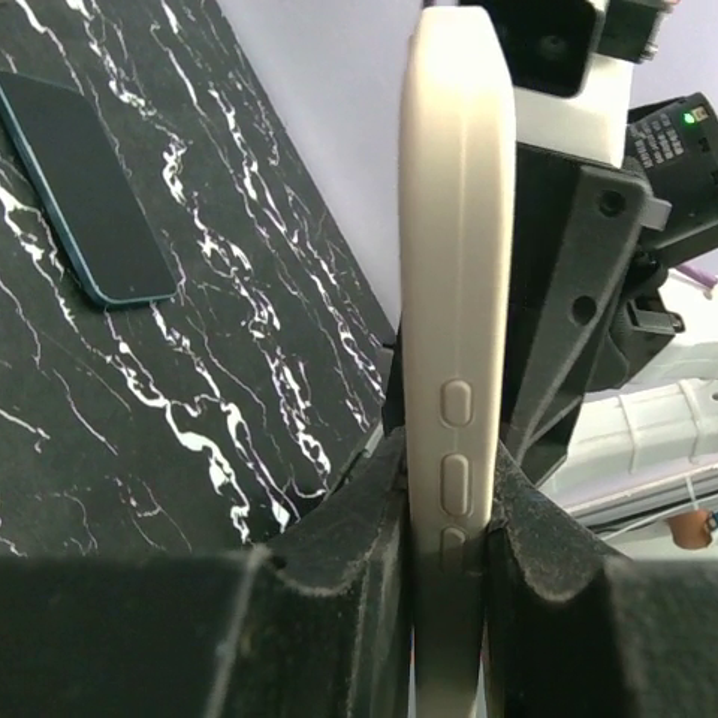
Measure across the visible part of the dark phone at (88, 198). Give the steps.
Physical size ≈ 14.6 cm
Endpoints: (31, 78), (138, 302)
Apparent size = √((138 - 31)² + (302 - 78)²) = 248 px
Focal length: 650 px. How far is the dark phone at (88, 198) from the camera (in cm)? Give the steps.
Depth = focal length × physical size / apparent size = 650 × 14.6 / 248 = 38.3 cm
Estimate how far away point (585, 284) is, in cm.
19.3
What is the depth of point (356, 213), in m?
0.75
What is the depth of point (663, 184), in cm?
26.5
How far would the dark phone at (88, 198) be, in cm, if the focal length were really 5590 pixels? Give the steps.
Depth = focal length × physical size / apparent size = 5590 × 14.6 / 248 = 329.1 cm
